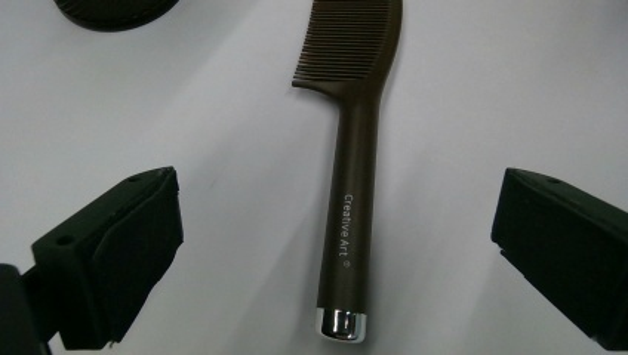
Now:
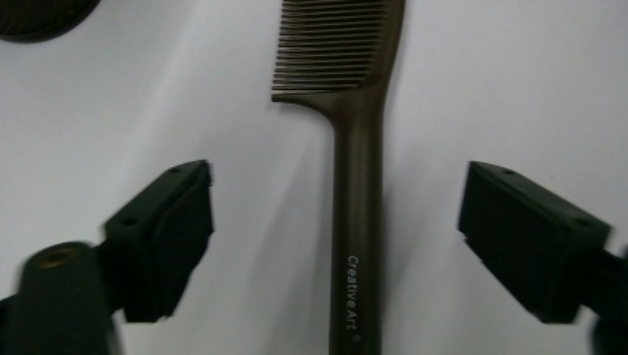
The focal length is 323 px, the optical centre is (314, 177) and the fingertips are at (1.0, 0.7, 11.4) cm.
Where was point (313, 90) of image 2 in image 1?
[326, 77]
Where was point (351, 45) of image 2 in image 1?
[360, 40]
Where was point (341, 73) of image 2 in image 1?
[350, 63]
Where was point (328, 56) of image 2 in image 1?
[341, 49]
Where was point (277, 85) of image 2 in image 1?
[298, 74]
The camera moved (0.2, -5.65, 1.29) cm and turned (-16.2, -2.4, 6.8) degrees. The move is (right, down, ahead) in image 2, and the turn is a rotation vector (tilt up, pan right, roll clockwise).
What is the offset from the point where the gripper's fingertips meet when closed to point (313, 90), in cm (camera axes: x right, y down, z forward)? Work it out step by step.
In image 1: (326, 77)
Lens distortion: small
Corrected for the turn = (326, 77) rotated by (16.2, 2.4, -6.8) degrees = (323, -38)
Parallax in y = -38 - 90 = -128 px
Pixels from centre = -38 - 177 = -215 px
Depth = (focal length · move down - pixels from centre · move ahead) / parallax = (323 · (-5.65) - (-215) · 1.29) / (-128) = (-1824.95 - (-277.35)) / (-128) = -1547.6 / (-128) = 12.1 cm
Right of the camera = (x - centre x) · depth / focal length = (313 - 314) · 12.1 / 323 = 0.0 cm
Down from the camera = (y - centre y) · depth / focal length = (90 - 177) · 12.1 / 323 = -3.3 cm
From the fingertips = (right, down, depth) - fingertips = (0.0, -3.3, 12.1) - (1.0, 0.7, 11.4) = (-1.0, -4.0, 0.7) cm
Between the fingers? no
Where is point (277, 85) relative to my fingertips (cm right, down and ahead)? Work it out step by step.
In image 1: (298, 74)
Lens distortion: small
Corrected for the turn = (298, 74) rotated by (16.2, 2.4, -6.8) degrees = (290, -37)
Parallax in y = -37 - 85 = -122 px
Pixels from centre = -37 - 177 = -214 px
Depth = (focal length · move down - pixels from centre · move ahead) / parallax = (323 · (-5.65) - (-214) · 1.29) / (-122) = (-1824.95 - (-276.06)) / (-122) = -1548.89 / (-122) = 12.7 cm
Right of the camera = (x - centre x) · depth / focal length = (277 - 314) · 12.7 / 323 = -1.5 cm
Down from the camera = (y - centre y) · depth / focal length = (85 - 177) · 12.7 / 323 = -3.6 cm
From the fingertips = (right, down, depth) - fingertips = (-1.5, -3.6, 12.7) - (1.0, 0.7, 11.4) = (-2.5, -4.3, 1.3) cm
Between the fingers? no
